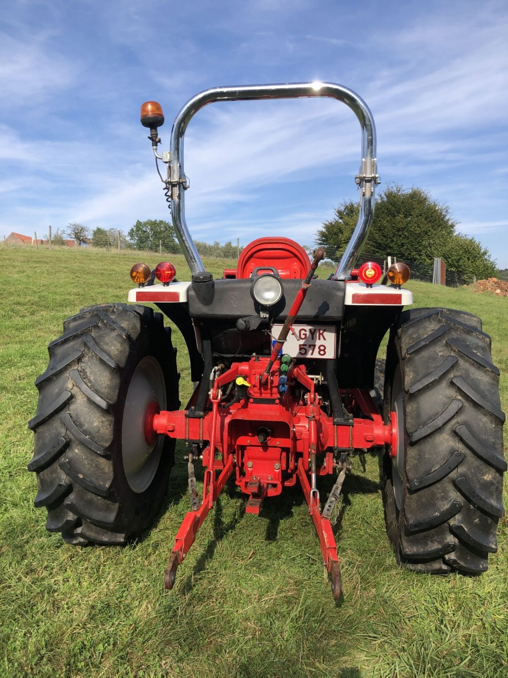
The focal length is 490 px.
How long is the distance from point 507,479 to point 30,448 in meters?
3.61

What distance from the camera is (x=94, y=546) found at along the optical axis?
2631mm

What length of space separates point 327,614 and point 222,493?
127cm

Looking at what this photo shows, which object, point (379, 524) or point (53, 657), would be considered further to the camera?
point (379, 524)

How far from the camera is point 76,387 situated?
7.94 ft

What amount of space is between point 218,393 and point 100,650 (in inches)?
48.8

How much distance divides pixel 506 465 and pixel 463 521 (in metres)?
0.32

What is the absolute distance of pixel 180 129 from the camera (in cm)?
328

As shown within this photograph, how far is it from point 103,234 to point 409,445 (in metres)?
32.5

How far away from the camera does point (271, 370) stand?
2.68m

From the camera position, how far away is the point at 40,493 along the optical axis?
243cm

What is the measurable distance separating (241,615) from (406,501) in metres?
0.92

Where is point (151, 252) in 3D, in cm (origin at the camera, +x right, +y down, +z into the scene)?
(-650, -550, 3091)

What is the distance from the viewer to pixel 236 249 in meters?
29.7

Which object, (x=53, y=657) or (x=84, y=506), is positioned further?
(x=84, y=506)

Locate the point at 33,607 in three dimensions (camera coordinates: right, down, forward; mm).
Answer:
(-1001, 1216, 2205)

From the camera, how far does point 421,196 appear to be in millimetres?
35938

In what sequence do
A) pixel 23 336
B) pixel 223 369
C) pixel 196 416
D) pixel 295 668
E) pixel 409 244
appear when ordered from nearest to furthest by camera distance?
pixel 295 668, pixel 196 416, pixel 223 369, pixel 23 336, pixel 409 244

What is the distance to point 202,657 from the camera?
195 cm

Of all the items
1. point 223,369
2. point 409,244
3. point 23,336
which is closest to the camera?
point 223,369

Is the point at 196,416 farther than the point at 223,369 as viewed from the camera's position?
No

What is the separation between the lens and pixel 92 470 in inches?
93.7

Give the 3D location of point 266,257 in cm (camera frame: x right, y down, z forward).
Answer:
(10, -67, 401)
